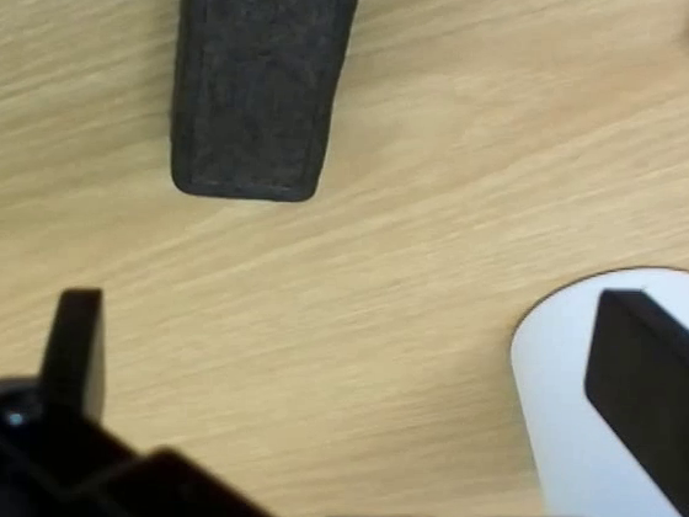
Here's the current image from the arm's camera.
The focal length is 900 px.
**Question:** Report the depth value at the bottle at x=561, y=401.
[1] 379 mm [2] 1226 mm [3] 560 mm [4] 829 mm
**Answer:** [1] 379 mm

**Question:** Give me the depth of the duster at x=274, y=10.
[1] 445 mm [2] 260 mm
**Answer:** [2] 260 mm

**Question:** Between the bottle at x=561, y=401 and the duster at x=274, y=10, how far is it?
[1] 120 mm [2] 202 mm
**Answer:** [2] 202 mm

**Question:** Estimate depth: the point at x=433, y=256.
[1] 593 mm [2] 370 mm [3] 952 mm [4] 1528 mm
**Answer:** [2] 370 mm

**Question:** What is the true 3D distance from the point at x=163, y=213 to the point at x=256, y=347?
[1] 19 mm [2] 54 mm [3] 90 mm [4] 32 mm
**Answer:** [3] 90 mm

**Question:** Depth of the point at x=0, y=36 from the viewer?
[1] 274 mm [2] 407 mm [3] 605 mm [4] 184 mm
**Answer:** [1] 274 mm

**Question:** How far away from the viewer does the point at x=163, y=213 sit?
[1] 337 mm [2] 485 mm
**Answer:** [1] 337 mm

